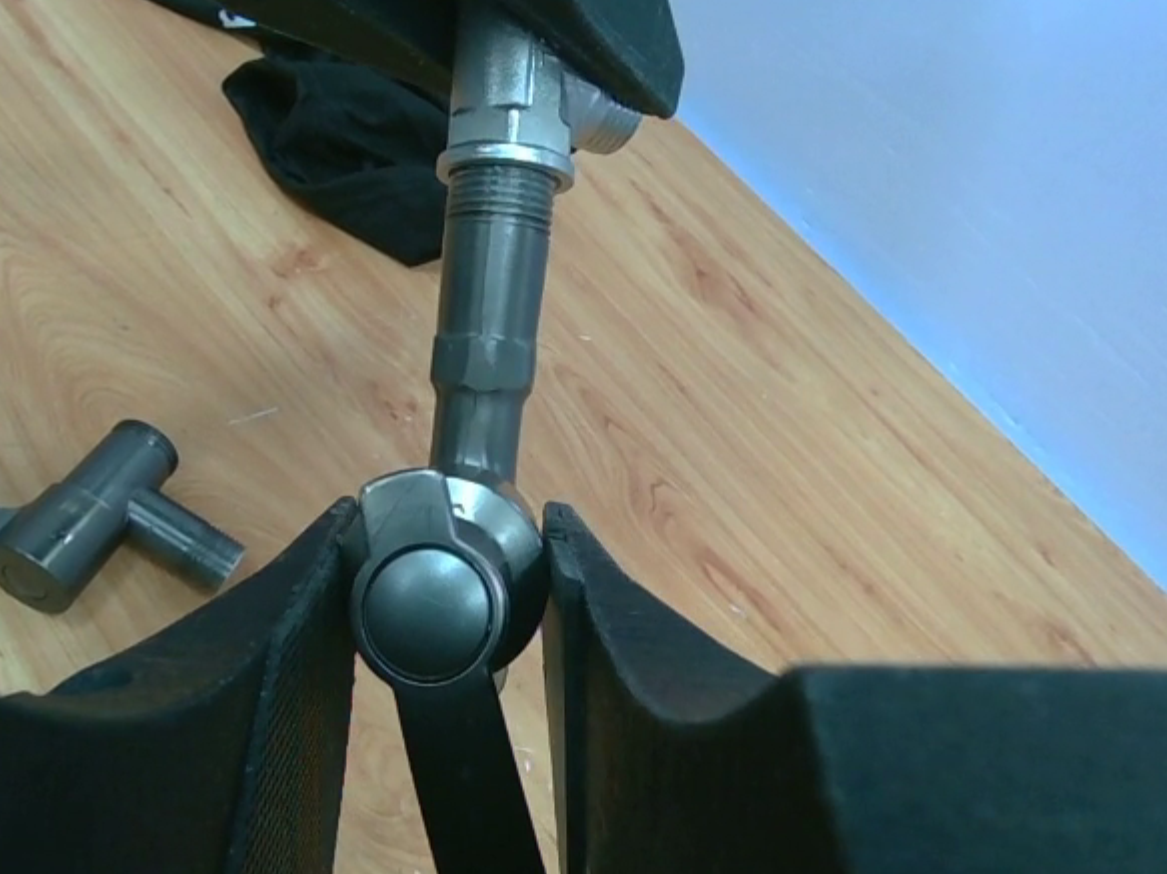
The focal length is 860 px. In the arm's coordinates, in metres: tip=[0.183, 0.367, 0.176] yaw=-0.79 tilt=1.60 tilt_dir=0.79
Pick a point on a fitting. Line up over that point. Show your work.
Fitting: pixel (515, 109)
Going straight down, the gripper lands at: (456, 525)
Offset right in the picture ≈ -0.011 m (measured parallel to the ground, though from here the point appears right of the landing spot)
Offset up in the picture ≈ 0.054 m
Picture right, in the arm's axes = (cos(yaw), sin(yaw)) = (cos(-0.79), sin(-0.79)) = (0.704, -0.710)
Picture up, in the arm's axes = (-sin(yaw), cos(yaw)) = (0.710, 0.704)
Move = offset right × picture right + offset up × picture up = -0.011 × (0.704, -0.710) + 0.054 × (0.710, 0.704) = (0.031, 0.046) m
Target = tip + move = (0.183, 0.367) + (0.031, 0.046) = (0.214, 0.413) m
Length of the move = √(0.031² + 0.046²) = 0.055 m
Lined up before moving (within 0.02 m)? 0.055 ≥ 0.02, so no
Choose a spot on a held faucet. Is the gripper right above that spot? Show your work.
Held faucet: pixel (489, 319)
Going straight down, the gripper lands at: (456, 525)
Offset right in the picture ≈ -0.004 m
Offset up in the picture ≈ 0.027 m
Picture right, in the arm's axes = (cos(yaw), sin(yaw)) = (cos(-0.79), sin(-0.79)) = (0.704, -0.710)
Picture up, in the arm's axes = (-sin(yaw), cos(yaw)) = (0.710, 0.704)
Move = offset right × picture right + offset up × picture up = -0.004 × (0.704, -0.710) + 0.027 × (0.710, 0.704) = (0.016, 0.022) m
Target = tip + move = (0.183, 0.367) + (0.016, 0.022) = (0.199, 0.389) m
Length of the move = √(0.016² + 0.022²) = 0.027 m
Lined up (within 0.02 m)? 0.027 ≥ 0.02, so no
